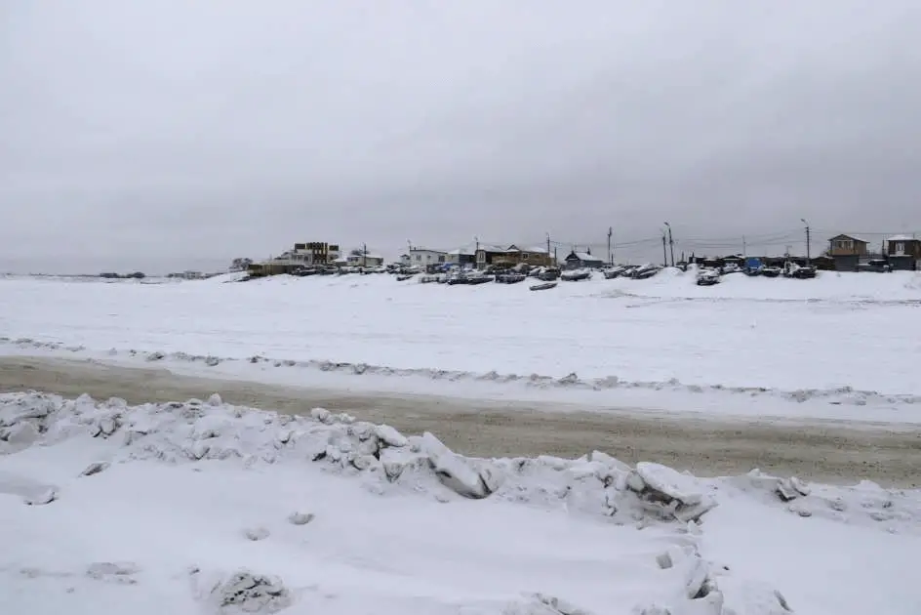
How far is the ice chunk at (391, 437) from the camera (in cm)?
622.3
